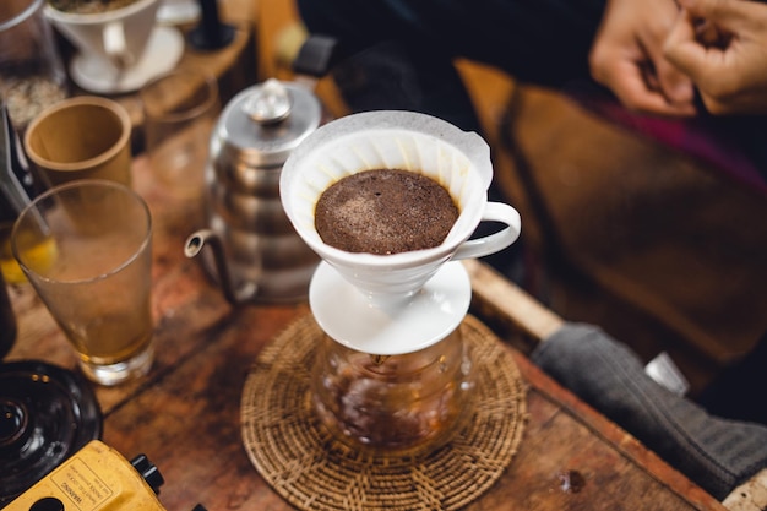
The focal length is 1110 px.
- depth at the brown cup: 77.2 centimetres
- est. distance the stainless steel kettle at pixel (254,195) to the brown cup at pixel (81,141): 13.0 centimetres
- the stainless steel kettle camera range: 75.2 centimetres
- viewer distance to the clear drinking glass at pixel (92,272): 76.4 centimetres
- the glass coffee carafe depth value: 68.1 centimetres
